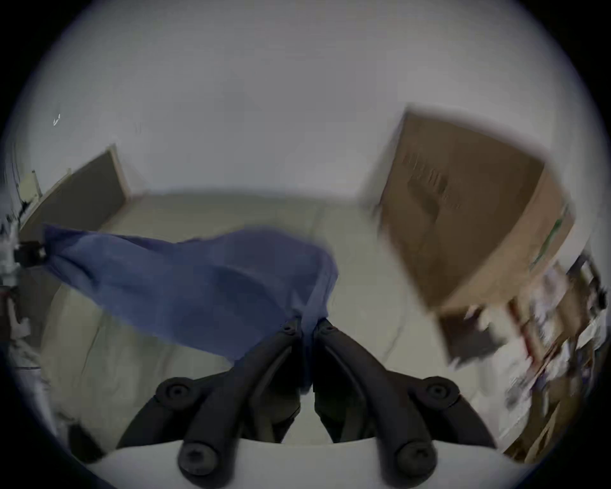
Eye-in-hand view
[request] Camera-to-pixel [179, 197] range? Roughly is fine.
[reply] 632 mm
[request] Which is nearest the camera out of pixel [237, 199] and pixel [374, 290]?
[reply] pixel [374, 290]
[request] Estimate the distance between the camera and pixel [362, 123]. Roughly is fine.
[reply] 594 mm
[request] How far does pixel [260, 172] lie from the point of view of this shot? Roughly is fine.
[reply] 779 mm
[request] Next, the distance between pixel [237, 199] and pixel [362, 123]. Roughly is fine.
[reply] 569 mm
